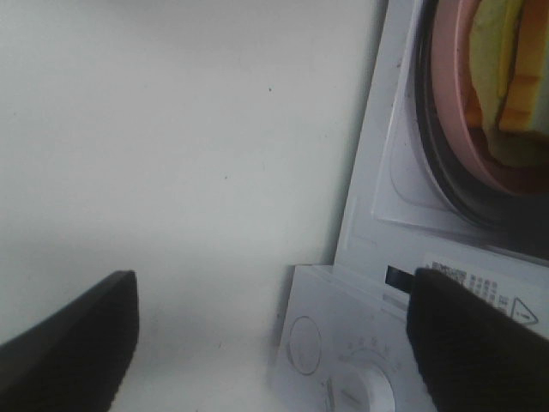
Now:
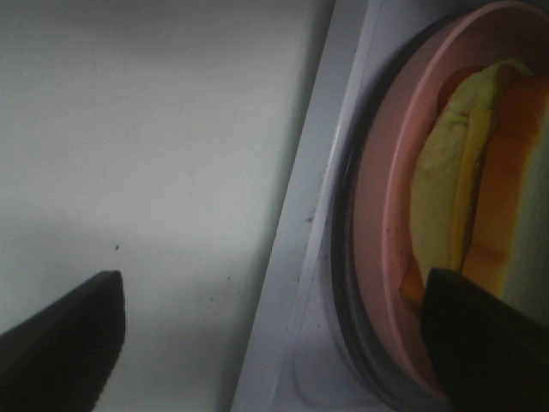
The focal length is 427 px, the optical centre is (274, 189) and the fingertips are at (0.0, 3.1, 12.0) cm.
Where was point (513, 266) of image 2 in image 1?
[543, 84]
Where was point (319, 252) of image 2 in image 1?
[405, 91]
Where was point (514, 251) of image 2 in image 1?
[544, 72]
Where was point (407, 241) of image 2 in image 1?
[468, 81]
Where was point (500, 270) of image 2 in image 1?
[534, 88]
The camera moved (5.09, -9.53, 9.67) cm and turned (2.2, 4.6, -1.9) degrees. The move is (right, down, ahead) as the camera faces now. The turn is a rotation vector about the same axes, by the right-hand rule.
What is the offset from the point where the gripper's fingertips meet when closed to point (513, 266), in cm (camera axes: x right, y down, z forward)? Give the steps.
Match in image 1: (543, 84)
Lens distortion: small
Without the rotation = (543, 84) rotated by (-2.2, -4.6, 1.9) degrees = (498, 113)
Disparity in y = 113 - 266 = -153 px
Pixels from centre = 113 - 189 = -76 px
Depth = (focal length · move down - pixels from centre · move ahead) / disparity = (427 · (-9.53) - (-76) · 9.67) / (-153) = (-4069.31 - (-734.92)) / (-153) = -3334.39 / (-153) = 21.8 cm
Right of the camera ≈ 12.0 cm
Down from the camera ≈ 3.9 cm
From the fingertips = (right, down, depth) - fingertips = (12.0, 3.9, 21.8) - (0.0, 3.1, 12.0) = (12.0, 0.8, 9.8) cm
Would the fingertips close on that exact spot? no
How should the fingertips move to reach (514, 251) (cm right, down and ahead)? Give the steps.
Match in image 1: (544, 72)
Lens distortion: small
Without the rotation = (544, 72) rotated by (-2.2, -4.6, 1.9) degrees = (499, 102)
Disparity in y = 102 - 251 = -149 px
Pixels from centre = 102 - 189 = -87 px
Depth = (focal length · move down - pixels from centre · move ahead) / disparity = (427 · (-9.53) - (-87) · 9.67) / (-149) = (-4069.31 - (-841.29)) / (-149) = -3228.02 / (-149) = 21.7 cm
Right of the camera ≈ 12.0 cm
Down from the camera ≈ 3.1 cm
From the fingertips = (right, down, depth) - fingertips = (12.0, 3.1, 21.7) - (0.0, 3.1, 12.0) = (12.0, 0.0, 9.7) cm
Would the fingertips close on that exact spot? no
